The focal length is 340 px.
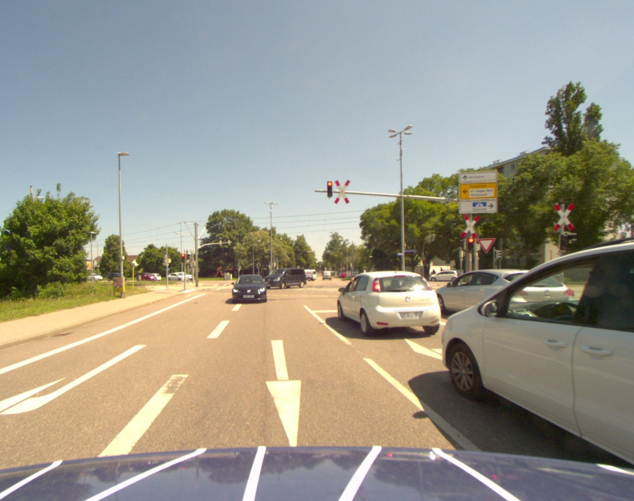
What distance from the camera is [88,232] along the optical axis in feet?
97.9

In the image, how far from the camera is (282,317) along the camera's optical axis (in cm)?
1205

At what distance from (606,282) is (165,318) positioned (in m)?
12.4

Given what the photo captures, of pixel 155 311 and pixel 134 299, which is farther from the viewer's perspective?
pixel 134 299

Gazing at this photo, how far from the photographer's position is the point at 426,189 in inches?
2762

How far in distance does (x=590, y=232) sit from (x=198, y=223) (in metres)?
47.6

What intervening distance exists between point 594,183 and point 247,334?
48.5 metres

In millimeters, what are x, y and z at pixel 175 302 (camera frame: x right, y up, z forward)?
(-8300, -2996, 18434)

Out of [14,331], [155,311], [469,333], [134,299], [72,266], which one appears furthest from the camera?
[72,266]

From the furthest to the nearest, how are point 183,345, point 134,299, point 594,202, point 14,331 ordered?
point 594,202 > point 134,299 > point 14,331 > point 183,345

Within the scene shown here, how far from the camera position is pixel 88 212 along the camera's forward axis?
29649 millimetres

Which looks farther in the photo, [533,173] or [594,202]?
[533,173]

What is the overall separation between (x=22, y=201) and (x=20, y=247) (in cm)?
447

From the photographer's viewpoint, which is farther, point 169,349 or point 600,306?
point 169,349

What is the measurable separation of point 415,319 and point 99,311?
42.7 feet

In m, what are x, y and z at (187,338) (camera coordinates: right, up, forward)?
(-3.51, -2.35, 8.46)

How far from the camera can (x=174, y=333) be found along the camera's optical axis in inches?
357

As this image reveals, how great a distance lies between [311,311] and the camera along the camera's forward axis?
13766 millimetres

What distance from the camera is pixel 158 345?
7590mm

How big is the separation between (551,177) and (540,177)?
8.12 ft

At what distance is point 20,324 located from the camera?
32.4ft

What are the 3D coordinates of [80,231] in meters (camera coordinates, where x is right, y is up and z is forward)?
(-22.74, 1.87, 29.47)

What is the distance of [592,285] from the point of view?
285 centimetres
